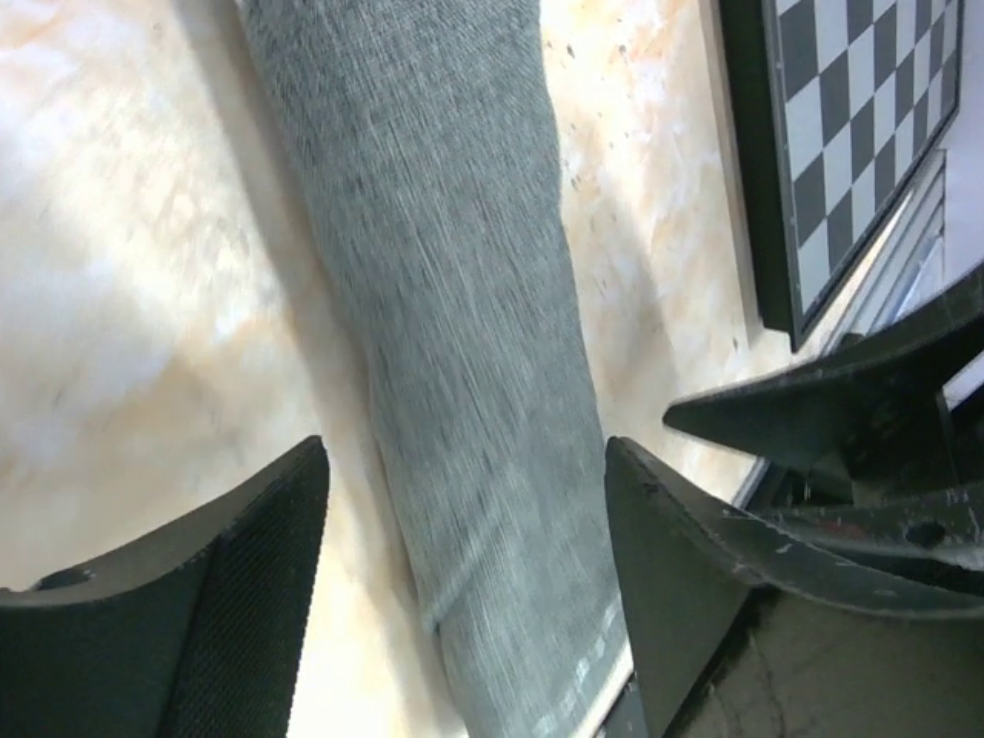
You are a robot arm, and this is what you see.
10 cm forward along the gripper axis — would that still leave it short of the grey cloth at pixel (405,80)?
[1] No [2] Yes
1
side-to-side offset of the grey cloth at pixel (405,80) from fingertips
0.013 m to the left
